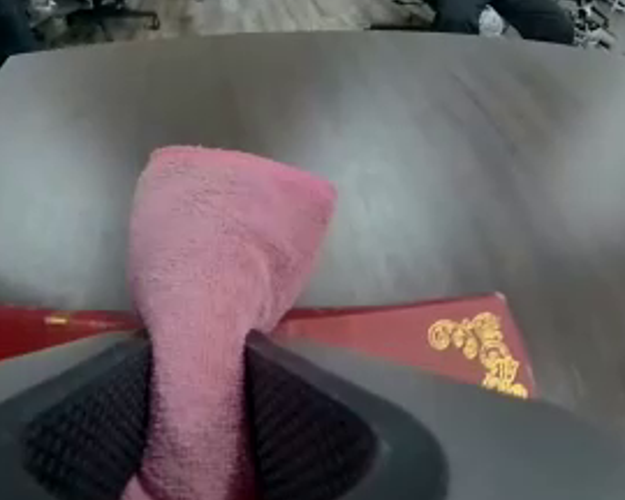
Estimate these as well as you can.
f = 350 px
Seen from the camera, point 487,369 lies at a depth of 0.126 m.
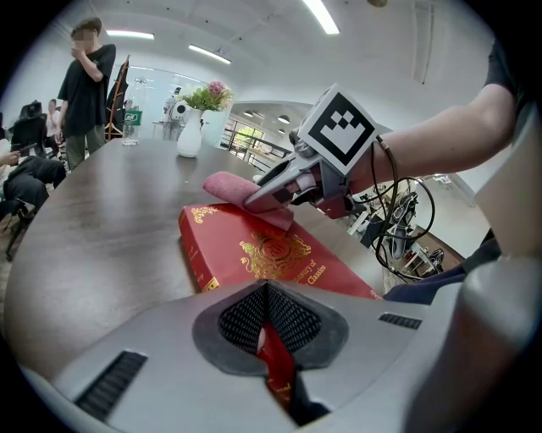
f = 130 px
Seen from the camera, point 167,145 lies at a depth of 0.547 m.
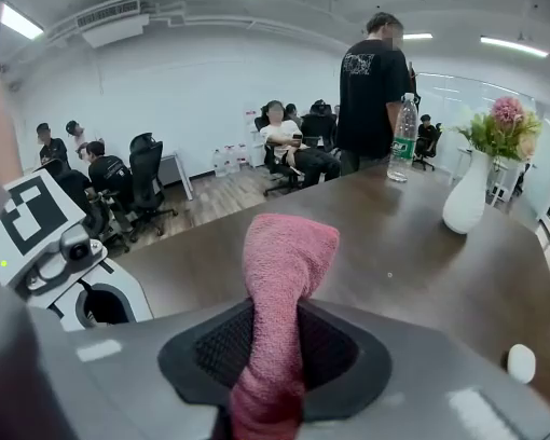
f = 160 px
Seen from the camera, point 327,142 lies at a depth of 2.386 m.
